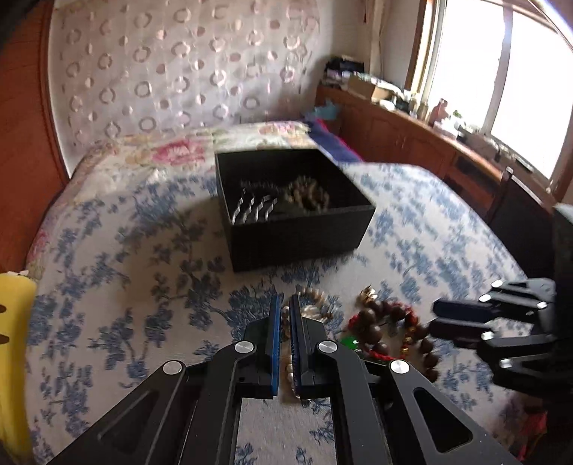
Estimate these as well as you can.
1. Measure the floral pink quilt at pixel (x=180, y=151) to the spot at pixel (x=106, y=202), straight line.
A. 18.8 in
B. 34.1 in
B. 34.1 in
2. Find the distance between the floral pink quilt at pixel (x=180, y=151) and the camera.
A. 165.6 in
B. 341.6 in
C. 80.3 in
D. 38.9 in
D. 38.9 in
3. What is the distance between the camera and the spot at pixel (x=247, y=106)?
A. 108.3 in
B. 72.6 in
B. 72.6 in
